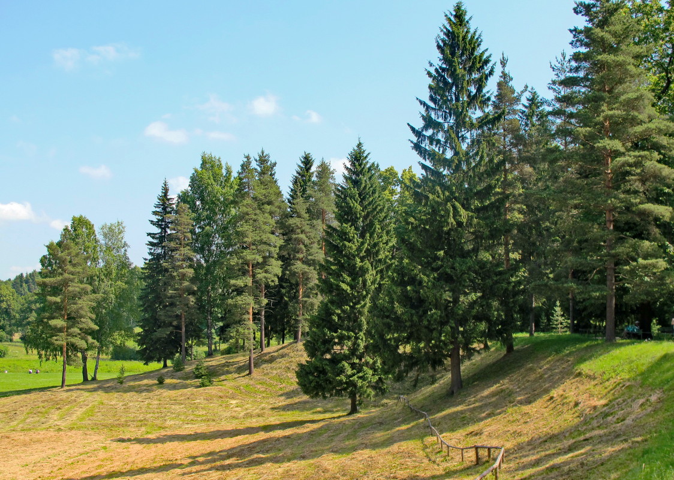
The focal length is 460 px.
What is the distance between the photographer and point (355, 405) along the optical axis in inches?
1171

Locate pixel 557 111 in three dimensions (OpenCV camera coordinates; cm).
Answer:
(1039, -605, 2158)

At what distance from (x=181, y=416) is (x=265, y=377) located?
9.00 m

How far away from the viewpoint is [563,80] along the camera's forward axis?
22.2 meters

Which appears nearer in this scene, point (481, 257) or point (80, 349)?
point (481, 257)

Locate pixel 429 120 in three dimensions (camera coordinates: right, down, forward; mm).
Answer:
(5098, -6610, 25359)

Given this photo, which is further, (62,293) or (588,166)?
(62,293)

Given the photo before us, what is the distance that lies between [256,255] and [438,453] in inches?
1190

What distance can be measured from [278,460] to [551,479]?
13.2m

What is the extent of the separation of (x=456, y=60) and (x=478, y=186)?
274 inches

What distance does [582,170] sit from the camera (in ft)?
73.7

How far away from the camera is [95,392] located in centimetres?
4534

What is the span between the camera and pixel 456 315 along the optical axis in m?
22.6

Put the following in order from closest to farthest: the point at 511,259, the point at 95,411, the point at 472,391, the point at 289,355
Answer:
the point at 472,391 < the point at 511,259 < the point at 95,411 < the point at 289,355

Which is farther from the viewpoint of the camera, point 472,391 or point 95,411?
point 95,411

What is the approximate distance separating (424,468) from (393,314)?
9.67 m

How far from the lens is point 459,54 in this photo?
2528cm

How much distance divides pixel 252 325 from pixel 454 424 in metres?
26.6

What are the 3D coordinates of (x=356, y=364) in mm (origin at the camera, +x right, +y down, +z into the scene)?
(1202, 7655, 28234)

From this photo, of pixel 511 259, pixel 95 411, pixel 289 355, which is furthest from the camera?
pixel 289 355

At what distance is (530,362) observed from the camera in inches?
889

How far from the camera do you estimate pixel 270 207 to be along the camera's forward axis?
4659cm

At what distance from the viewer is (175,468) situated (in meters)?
22.0
